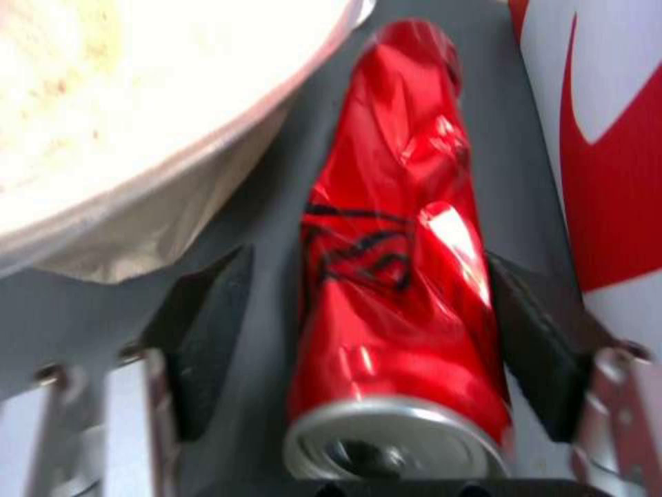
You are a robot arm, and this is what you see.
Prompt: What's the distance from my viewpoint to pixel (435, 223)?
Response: Pixel (435, 223) sits about 102 mm away.

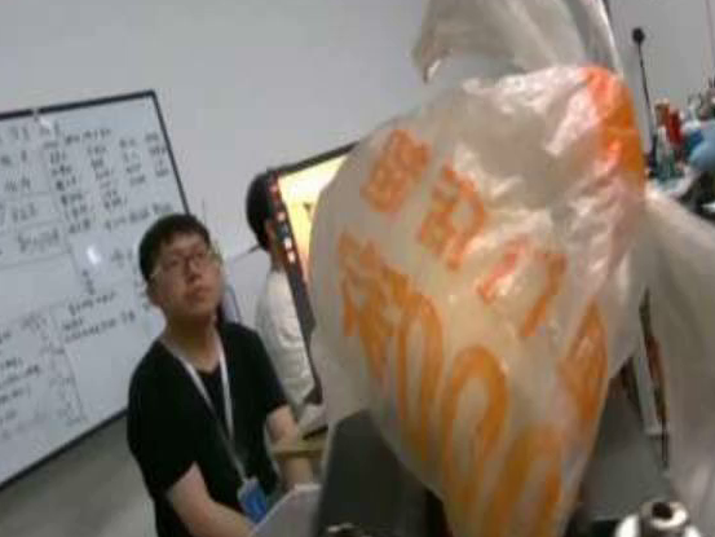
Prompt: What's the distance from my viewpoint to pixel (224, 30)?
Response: Pixel (224, 30) sits about 3366 mm away.

